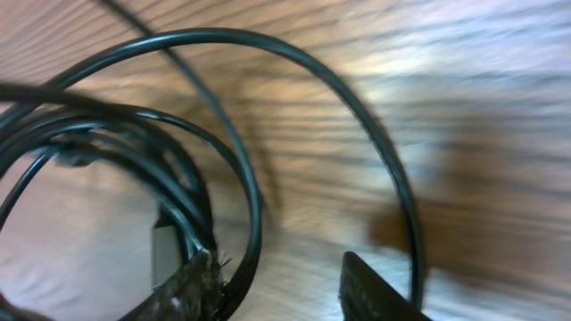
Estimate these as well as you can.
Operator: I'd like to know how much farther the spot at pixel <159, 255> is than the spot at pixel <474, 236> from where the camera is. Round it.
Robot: Something like 4 cm.
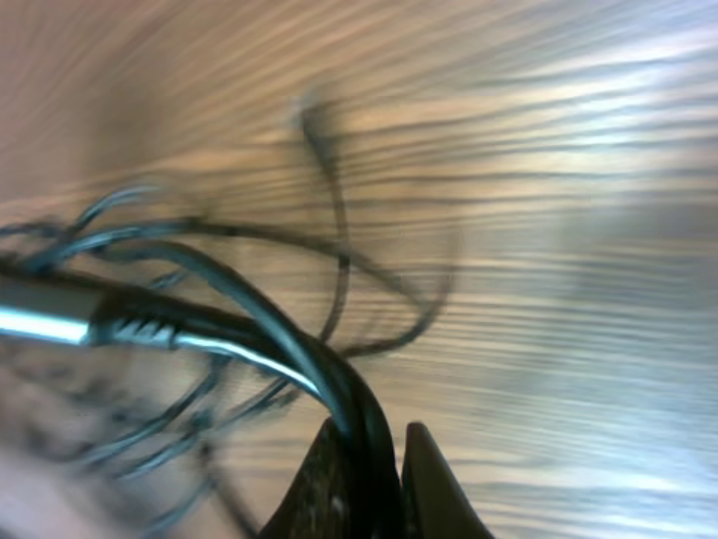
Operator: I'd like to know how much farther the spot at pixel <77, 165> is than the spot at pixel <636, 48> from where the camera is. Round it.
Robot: Something like 19 cm.
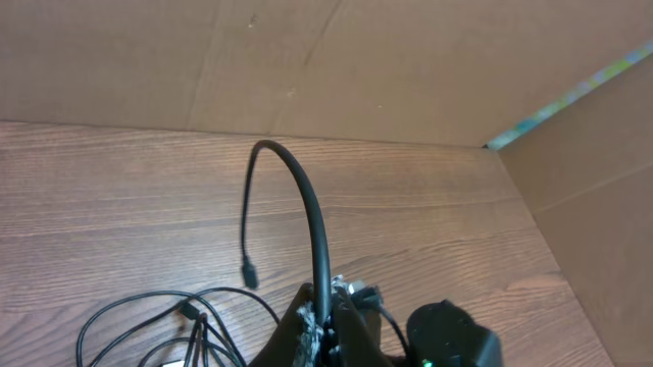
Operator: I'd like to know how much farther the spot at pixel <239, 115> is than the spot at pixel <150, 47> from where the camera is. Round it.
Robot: Something like 16 cm.
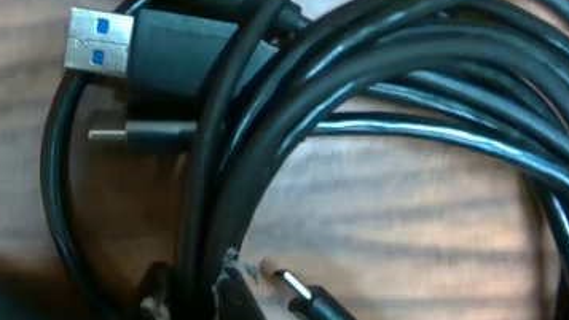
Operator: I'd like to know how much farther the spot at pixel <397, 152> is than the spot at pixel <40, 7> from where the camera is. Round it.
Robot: Something like 2 cm.
